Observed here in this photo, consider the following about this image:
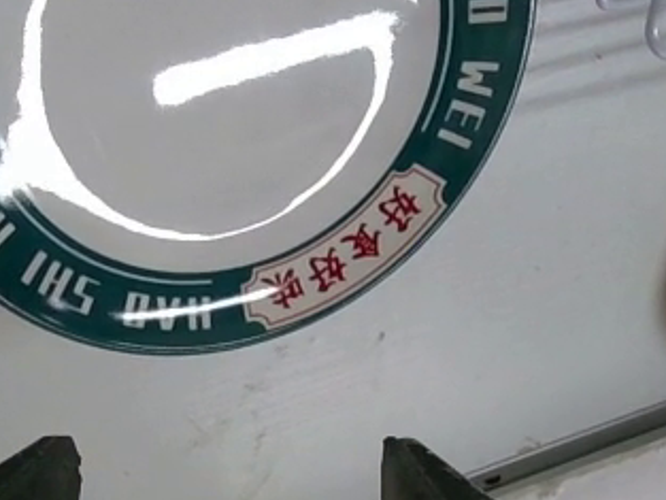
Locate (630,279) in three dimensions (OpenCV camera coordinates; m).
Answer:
(0.132, 0.014, 0.385)

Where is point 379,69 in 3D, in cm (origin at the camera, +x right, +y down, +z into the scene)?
(1.3, -5.3, 25.9)

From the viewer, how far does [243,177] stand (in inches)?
10.26

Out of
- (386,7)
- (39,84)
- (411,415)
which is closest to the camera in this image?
(39,84)

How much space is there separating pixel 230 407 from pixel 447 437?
0.122 m

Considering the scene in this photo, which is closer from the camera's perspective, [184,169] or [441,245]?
[184,169]

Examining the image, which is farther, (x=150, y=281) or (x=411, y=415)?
(x=411, y=415)

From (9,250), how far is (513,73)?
15.7 cm

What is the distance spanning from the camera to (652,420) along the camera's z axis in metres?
0.467

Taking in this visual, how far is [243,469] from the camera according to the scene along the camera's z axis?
0.353 meters

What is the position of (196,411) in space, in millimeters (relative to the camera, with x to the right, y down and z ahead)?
(-54, 64, 322)

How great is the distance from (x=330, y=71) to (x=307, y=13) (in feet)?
0.062

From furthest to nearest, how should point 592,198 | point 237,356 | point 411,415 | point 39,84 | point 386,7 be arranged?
1. point 411,415
2. point 592,198
3. point 237,356
4. point 386,7
5. point 39,84

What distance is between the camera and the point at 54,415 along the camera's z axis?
0.294m

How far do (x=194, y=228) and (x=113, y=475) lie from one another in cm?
12.4

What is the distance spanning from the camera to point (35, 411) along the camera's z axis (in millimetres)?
289

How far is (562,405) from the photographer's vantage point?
16.65 inches

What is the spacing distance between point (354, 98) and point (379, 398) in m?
0.150

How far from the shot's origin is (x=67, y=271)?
24.4 centimetres

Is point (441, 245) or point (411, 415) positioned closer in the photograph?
point (441, 245)

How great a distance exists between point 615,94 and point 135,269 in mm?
183

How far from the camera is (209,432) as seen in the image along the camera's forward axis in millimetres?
332

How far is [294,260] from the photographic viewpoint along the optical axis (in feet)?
0.916
